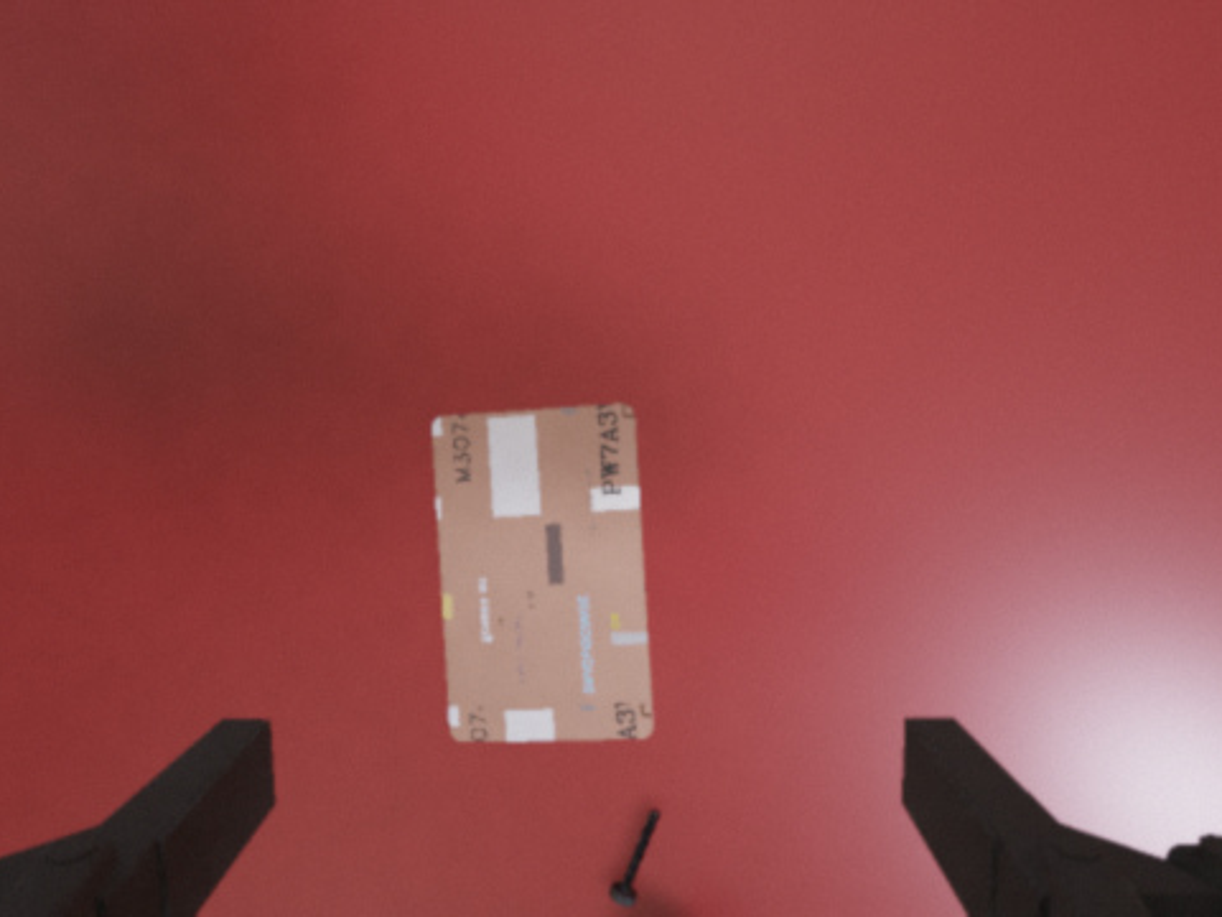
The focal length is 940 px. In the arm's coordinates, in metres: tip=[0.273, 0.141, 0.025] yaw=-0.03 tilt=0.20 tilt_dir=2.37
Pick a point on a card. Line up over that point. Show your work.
Card: at (543, 574)
Where the gripper would land: (663, 629)
Offset right in the image ~ -0.031 m
Offset up in the image ~ 0.013 m
Image right, in the arm's axes = (cos(yaw), sin(yaw)) = (cos(-0.03), sin(-0.03)) = (1.000, -0.030)
Image up, in the arm's axes = (-sin(yaw), cos(yaw)) = (0.030, 1.000)
Move = offset right * image right + offset up * image up = -0.031 * (1.000, -0.030) + 0.013 * (0.030, 1.000) = (-0.031, 0.014) m
Target = tip + move = (0.273, 0.141) + (-0.031, 0.014) = (0.242, 0.155) m
Length of the move = sqrt((-0.031)**2 + 0.014**2) = 0.034 m
Lined up to begin with (within 0.02 m)? 0.034 >= 0.02, so no
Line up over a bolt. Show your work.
Bolt: at (625, 887)
Where the gripper would land: (663, 629)
Offset right in the image ~ -0.009 m
Offset up in the image ~ -0.064 m
Image right, in the arm's axes = (cos(yaw), sin(yaw)) = (cos(-0.03), sin(-0.03)) = (1.000, -0.030)
Image up, in the arm's axes = (-sin(yaw), cos(yaw)) = (0.030, 1.000)
Move = offset right * image right + offset up * image up = -0.009 * (1.000, -0.030) + (-0.064) * (0.030, 1.000) = (-0.011, -0.064) m
Target = tip + move = (0.273, 0.141) + (-0.011, -0.064) = (0.262, 0.077) m
Length of the move = sqrt((-0.011)**2 + (-0.064)**2) = 0.065 m
Lined up to begin with (within 0.02 m)? 0.065 >= 0.02, so no
